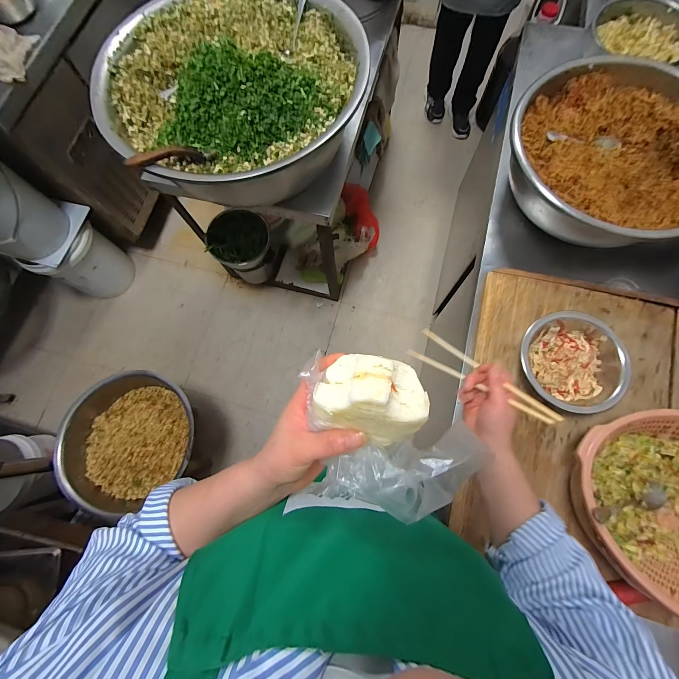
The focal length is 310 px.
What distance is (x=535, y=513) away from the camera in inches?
14.46

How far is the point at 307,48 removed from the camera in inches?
31.90

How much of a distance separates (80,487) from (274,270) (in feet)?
3.655

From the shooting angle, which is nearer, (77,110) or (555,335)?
(555,335)

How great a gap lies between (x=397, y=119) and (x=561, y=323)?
1.694 metres

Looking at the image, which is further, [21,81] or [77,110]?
[77,110]

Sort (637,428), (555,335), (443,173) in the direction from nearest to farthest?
1. (637,428)
2. (555,335)
3. (443,173)

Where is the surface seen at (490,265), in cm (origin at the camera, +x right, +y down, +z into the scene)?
(34.9, -17.0, 71.9)

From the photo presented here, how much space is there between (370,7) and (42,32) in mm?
1055

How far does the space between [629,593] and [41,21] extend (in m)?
2.018

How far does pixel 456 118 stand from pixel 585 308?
161.2cm

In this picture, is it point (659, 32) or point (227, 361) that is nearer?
point (659, 32)

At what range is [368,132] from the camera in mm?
1238

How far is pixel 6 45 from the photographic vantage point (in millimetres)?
885

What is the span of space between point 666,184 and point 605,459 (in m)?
0.606

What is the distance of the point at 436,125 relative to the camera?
178.6 cm

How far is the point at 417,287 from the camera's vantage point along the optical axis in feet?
5.077

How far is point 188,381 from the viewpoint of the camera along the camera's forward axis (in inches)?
56.35

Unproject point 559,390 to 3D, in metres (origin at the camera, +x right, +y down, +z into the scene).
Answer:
(0.420, 0.097, 0.596)

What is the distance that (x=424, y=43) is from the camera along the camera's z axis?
6.085 ft

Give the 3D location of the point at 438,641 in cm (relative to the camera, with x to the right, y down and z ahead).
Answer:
(6.5, 19.7, 20.4)

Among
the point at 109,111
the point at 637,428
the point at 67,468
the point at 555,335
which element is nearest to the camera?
the point at 637,428

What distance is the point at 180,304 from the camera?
1.562m
